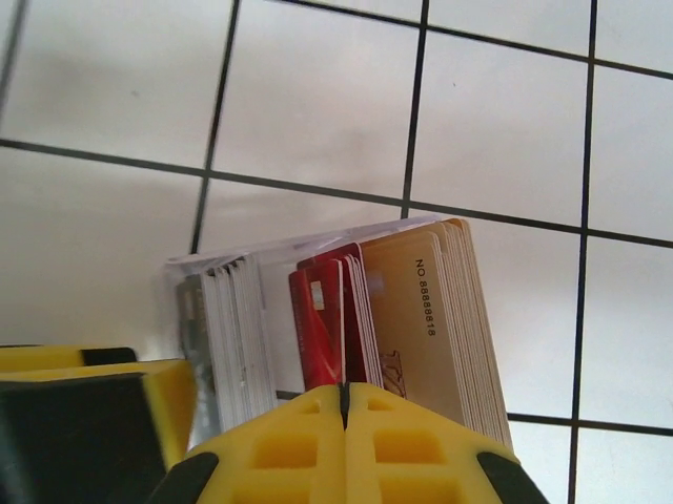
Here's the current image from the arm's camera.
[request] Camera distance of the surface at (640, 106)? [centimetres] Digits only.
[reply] 23.6
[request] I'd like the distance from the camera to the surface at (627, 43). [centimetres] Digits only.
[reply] 23.9
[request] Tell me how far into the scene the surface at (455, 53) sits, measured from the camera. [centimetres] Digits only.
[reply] 22.5
